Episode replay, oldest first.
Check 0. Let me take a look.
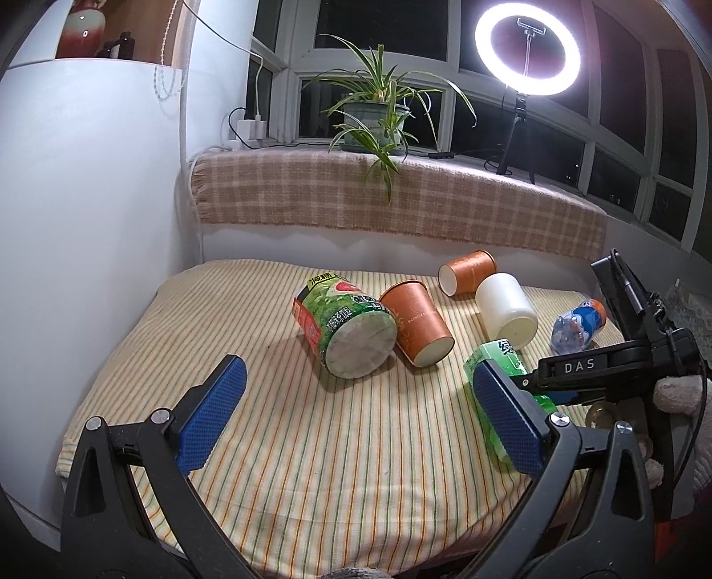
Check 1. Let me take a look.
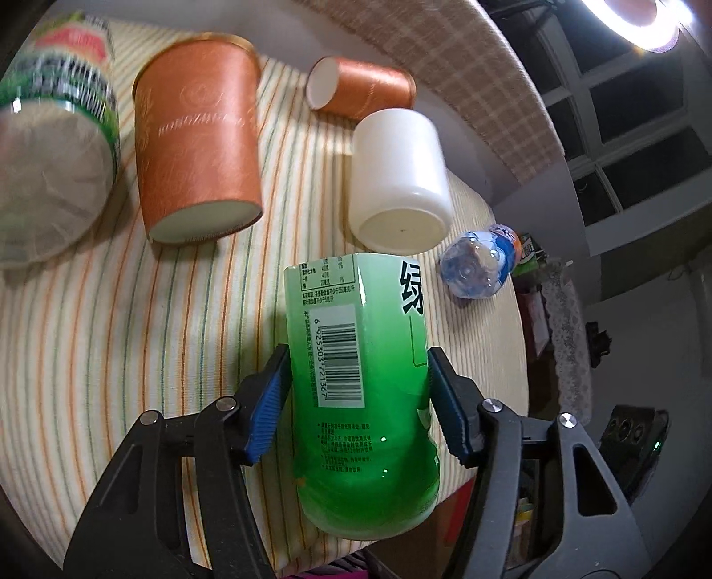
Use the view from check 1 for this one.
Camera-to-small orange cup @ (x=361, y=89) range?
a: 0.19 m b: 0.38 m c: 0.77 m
a
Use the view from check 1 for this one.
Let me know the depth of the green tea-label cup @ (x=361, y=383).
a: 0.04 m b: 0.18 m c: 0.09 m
c
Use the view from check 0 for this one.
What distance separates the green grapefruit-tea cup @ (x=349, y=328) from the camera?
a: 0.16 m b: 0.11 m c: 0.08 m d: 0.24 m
d
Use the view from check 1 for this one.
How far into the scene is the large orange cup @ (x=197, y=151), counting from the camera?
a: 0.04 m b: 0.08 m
b
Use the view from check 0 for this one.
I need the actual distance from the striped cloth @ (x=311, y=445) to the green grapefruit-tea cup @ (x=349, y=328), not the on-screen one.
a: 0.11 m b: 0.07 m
a
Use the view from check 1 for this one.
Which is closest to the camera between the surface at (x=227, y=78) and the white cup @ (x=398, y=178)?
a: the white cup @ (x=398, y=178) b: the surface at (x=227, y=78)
b
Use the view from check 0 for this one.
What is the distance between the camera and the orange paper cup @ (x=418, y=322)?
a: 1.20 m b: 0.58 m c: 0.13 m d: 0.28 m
d
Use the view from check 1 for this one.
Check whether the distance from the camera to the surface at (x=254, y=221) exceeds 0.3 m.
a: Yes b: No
b
